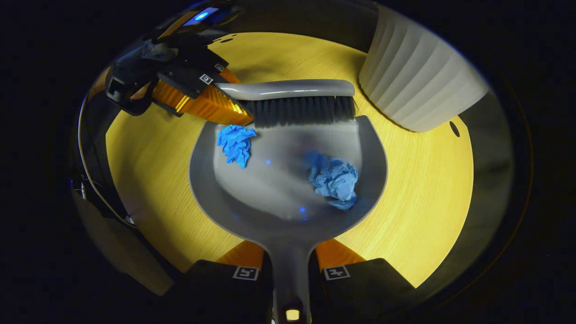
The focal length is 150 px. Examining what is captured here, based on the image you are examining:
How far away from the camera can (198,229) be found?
158 mm

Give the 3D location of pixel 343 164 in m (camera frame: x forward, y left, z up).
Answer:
(0.159, -0.063, -0.003)

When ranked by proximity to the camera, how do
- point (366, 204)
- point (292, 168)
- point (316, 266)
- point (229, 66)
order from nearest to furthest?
1. point (316, 266)
2. point (366, 204)
3. point (292, 168)
4. point (229, 66)

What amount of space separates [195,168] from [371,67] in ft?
0.96

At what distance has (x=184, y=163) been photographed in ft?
0.61

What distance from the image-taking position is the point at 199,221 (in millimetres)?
161

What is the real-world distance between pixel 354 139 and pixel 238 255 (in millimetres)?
186

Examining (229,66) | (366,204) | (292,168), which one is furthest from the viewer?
(229,66)

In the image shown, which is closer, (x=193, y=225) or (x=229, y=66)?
(x=193, y=225)

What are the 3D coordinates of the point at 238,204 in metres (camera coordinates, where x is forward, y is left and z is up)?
(0.153, 0.056, -0.053)

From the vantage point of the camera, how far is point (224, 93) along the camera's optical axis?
0.13 meters

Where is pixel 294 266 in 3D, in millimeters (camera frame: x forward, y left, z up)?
(76, -5, -80)

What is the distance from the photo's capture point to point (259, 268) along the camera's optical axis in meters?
0.07

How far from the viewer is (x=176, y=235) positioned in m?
0.15

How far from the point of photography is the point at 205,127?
0.16m

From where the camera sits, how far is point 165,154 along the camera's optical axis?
0.632 feet

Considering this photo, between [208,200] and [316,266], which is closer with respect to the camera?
[316,266]

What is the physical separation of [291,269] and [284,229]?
59 millimetres

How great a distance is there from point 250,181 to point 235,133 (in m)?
0.07

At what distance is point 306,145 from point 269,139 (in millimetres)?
46

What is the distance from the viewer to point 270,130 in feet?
0.60

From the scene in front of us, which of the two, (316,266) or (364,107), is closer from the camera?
(316,266)

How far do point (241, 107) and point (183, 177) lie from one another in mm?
145
